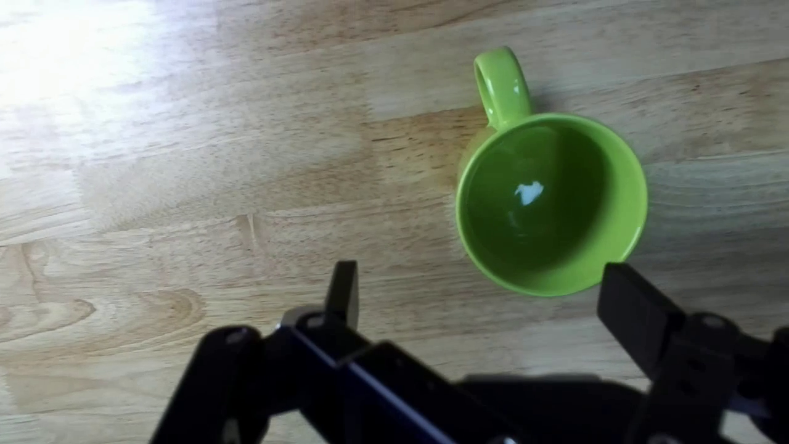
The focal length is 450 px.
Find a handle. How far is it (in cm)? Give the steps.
Pixel: (504, 87)
Opposite edges: (492, 50), (512, 125)
Apparent size = sqrt((512 - 492)**2 + (125 - 50)**2) = 78 px
Actual size ~ 3.8 cm
Depth = focal length * actual size / apparent size = 450 * 3.8 / 78 = 21.9 cm
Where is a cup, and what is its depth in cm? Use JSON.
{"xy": [543, 210], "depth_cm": 29.4}
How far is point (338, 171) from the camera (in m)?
0.312
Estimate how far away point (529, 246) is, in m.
0.286
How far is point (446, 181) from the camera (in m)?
0.305
